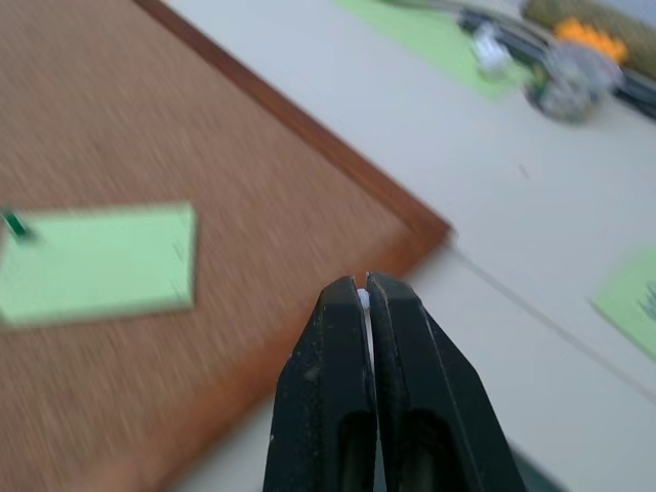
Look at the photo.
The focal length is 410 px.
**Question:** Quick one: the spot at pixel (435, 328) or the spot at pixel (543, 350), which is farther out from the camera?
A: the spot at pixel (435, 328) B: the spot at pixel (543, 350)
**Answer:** B

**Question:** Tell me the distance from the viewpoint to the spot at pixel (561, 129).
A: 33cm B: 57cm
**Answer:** A

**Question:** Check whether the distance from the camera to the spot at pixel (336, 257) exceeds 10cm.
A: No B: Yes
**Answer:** B

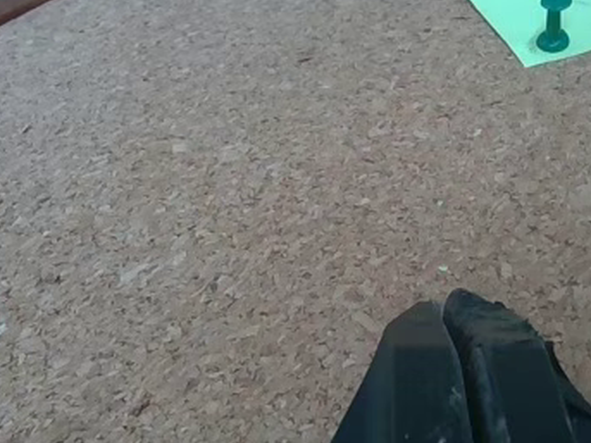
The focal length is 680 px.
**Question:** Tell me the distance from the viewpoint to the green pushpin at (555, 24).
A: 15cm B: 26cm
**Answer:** A

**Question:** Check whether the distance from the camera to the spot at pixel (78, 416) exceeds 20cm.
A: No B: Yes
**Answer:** A

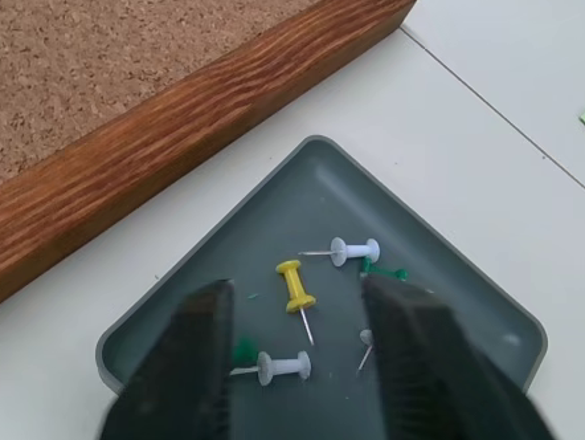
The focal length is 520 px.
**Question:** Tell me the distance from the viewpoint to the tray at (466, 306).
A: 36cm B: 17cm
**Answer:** B

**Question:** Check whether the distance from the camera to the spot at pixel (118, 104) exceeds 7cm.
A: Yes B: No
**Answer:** A

